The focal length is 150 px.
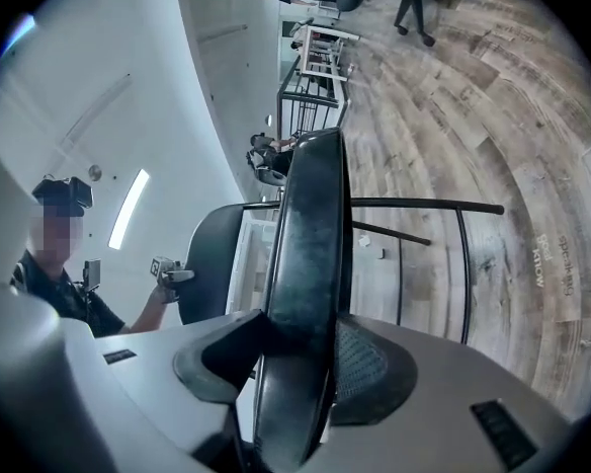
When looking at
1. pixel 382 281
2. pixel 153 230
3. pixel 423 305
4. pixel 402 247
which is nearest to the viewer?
pixel 423 305

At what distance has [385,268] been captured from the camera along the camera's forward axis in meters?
0.79

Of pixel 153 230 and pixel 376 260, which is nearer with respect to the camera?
pixel 376 260

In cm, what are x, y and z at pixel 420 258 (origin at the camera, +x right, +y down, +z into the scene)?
(51.8, 9.4, 52.7)

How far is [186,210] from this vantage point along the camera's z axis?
3.54 m

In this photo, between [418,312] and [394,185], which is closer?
[418,312]

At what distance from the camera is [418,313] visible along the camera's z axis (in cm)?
48.0

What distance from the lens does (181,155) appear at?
2.70 metres

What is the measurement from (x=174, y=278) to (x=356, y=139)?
5.947 ft

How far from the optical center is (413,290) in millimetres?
539

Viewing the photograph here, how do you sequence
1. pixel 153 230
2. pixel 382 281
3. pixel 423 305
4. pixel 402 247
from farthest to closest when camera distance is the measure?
pixel 153 230, pixel 382 281, pixel 402 247, pixel 423 305

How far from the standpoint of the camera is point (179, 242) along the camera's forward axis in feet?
11.39

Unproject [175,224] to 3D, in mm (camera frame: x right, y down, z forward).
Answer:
(-2999, -296, 3228)

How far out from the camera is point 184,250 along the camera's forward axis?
145.83 inches

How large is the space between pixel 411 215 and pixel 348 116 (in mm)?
1777

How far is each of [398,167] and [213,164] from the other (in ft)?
11.93

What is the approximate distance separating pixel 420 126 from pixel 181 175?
14.287 ft

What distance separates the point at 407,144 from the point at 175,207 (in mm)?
4315

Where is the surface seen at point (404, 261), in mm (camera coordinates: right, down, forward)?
(514, 121, 629)

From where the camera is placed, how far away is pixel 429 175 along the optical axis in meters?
0.48

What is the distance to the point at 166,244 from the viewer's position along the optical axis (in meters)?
3.01

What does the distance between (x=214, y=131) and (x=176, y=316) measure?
462.3 cm

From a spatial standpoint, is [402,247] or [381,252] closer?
[402,247]
